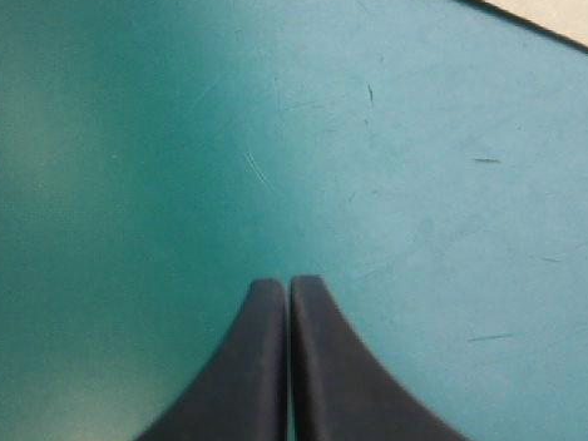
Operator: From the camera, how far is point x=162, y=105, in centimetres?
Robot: 25.9 centimetres
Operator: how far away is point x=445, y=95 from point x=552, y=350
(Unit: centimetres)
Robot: 10.1 centimetres
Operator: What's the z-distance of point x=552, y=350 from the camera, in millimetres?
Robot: 220 millimetres
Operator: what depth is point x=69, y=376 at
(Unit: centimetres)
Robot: 23.5 centimetres
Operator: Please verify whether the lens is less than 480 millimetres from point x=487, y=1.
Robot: yes
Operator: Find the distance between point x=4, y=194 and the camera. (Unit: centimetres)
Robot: 25.6 centimetres
